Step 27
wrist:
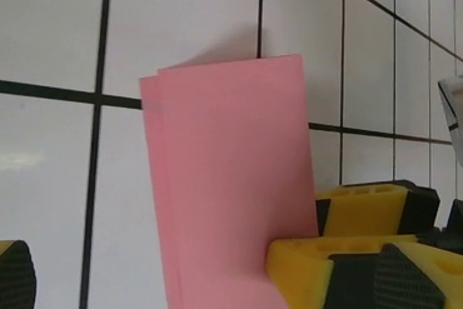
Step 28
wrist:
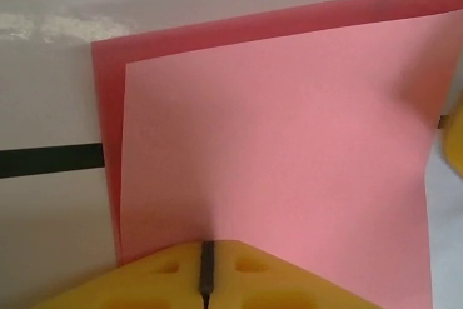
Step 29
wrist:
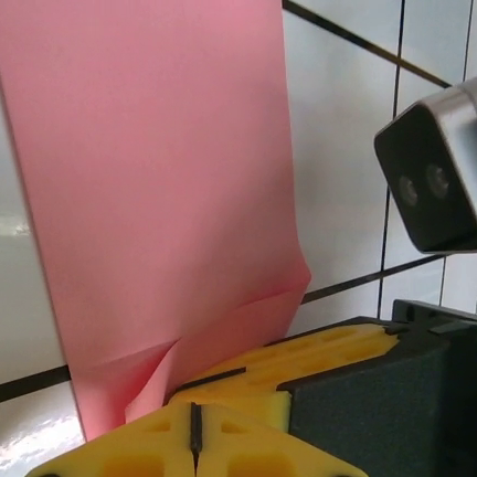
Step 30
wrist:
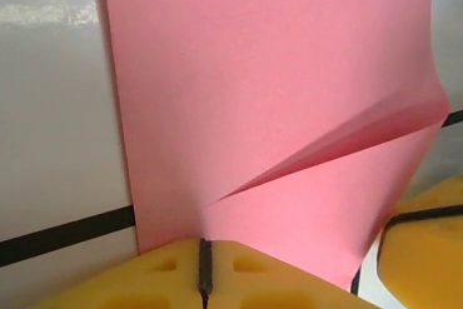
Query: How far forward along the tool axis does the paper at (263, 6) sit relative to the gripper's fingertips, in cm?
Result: 2.1
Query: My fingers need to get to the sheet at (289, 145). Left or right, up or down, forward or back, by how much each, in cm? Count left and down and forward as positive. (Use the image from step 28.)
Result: -1.6, -2.0, 1.1
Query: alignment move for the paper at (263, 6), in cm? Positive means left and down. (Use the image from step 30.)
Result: -1.1, -4.4
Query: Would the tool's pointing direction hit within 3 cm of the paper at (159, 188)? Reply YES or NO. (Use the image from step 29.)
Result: NO
